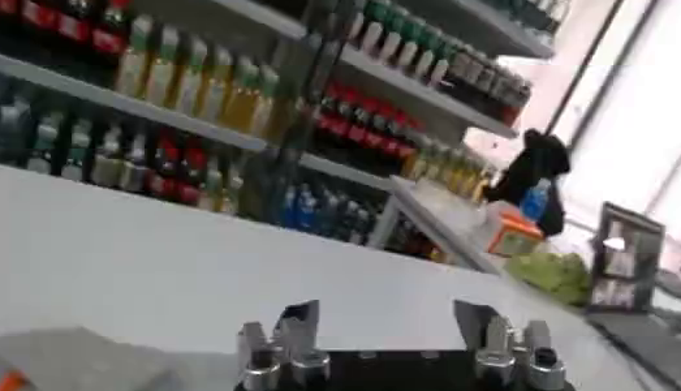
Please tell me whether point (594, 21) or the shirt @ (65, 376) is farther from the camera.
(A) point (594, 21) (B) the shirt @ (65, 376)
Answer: A
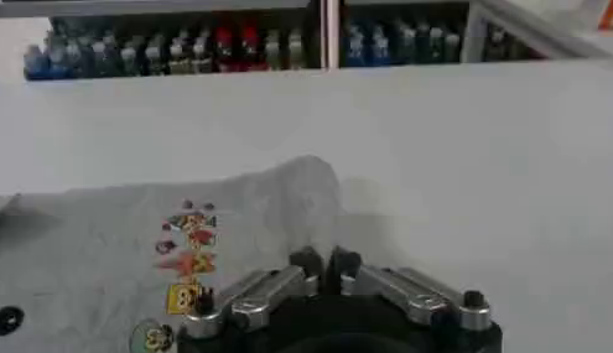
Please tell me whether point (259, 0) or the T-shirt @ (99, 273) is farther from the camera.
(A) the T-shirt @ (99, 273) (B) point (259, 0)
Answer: B
